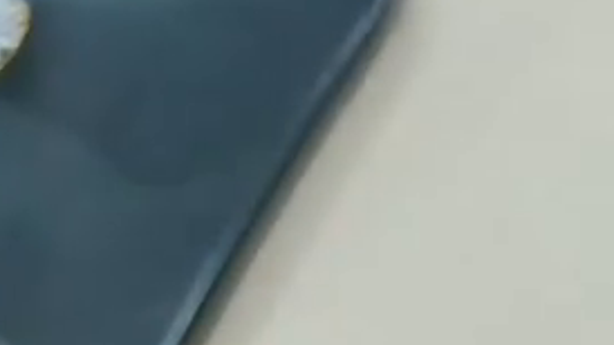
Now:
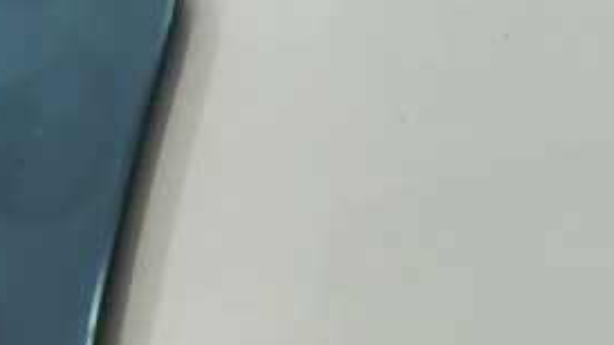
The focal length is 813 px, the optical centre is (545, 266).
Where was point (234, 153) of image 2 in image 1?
[405, 192]
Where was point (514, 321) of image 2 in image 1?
out of view
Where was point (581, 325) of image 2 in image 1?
out of view
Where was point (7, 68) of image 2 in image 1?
out of view
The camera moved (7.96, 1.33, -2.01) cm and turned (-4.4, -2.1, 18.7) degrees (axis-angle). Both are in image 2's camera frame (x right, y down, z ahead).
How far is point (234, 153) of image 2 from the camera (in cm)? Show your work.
Match in image 1: (405, 192)
Lens distortion: too large to triangulate
Depth ≈ 32.5 cm
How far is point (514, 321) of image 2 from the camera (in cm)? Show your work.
Match in image 1: out of view, so can't triangulate
Depth ≈ 28.0 cm
